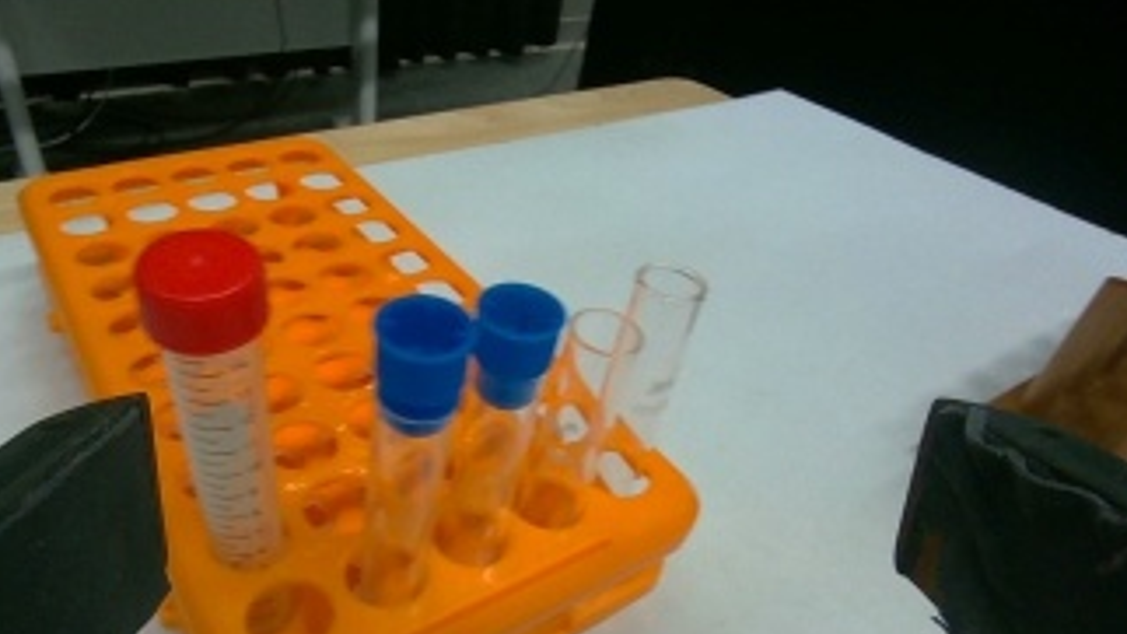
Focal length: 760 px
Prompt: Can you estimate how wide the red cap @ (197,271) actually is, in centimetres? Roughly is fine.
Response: 2 centimetres

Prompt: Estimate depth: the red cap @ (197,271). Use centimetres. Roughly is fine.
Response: 12 centimetres

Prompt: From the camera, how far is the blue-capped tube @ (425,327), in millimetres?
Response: 123 millimetres

